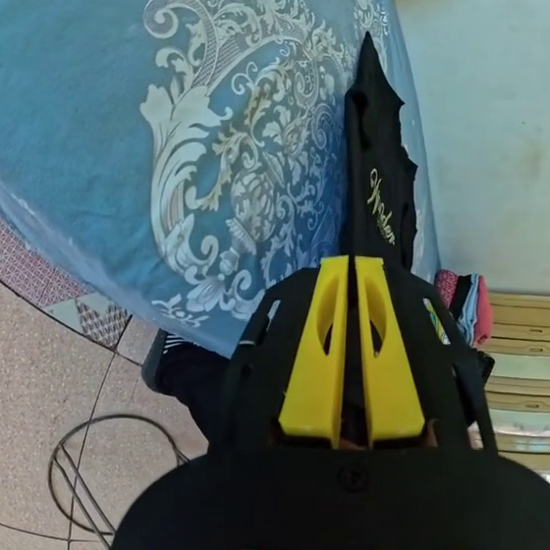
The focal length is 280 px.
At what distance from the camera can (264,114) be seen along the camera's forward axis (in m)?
0.26

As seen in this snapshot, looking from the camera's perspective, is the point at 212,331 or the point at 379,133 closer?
the point at 212,331

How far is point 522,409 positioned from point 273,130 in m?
1.97

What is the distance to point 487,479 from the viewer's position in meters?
0.04

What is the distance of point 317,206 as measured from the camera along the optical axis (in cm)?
35.5

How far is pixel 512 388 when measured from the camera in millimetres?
1212

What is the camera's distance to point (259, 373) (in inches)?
3.05

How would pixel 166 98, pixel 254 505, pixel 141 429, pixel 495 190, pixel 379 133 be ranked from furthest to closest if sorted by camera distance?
pixel 495 190 → pixel 141 429 → pixel 379 133 → pixel 166 98 → pixel 254 505

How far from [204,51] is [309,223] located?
0.735 ft

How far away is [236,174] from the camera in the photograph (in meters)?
0.24

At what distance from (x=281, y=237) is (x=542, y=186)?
4.224 feet

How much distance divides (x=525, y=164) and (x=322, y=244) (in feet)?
3.61

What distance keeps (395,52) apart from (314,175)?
60.6 cm

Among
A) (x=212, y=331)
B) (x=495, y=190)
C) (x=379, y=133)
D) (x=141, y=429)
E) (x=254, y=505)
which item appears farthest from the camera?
(x=495, y=190)

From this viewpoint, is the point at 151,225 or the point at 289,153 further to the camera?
the point at 289,153

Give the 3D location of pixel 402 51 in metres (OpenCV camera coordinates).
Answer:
(0.345, -0.704, 0.625)

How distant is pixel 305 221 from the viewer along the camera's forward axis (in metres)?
0.34

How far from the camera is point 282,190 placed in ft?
0.97

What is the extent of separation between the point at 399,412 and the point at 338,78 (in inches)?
18.46

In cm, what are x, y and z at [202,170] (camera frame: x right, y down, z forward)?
(-5.9, -7.9, 20.6)

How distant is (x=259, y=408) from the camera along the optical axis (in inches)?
2.72

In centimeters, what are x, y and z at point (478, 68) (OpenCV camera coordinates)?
(62.3, -70.9, 58.4)

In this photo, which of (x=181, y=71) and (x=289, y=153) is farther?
(x=289, y=153)
